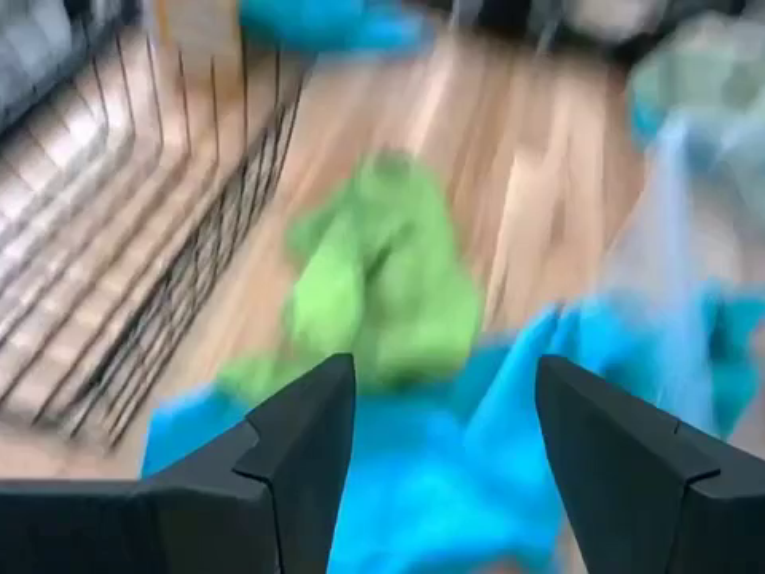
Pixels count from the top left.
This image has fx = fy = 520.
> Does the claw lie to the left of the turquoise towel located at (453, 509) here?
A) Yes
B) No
A
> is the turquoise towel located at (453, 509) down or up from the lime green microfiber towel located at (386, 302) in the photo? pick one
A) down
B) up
A
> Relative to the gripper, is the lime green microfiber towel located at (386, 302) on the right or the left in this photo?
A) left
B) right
A
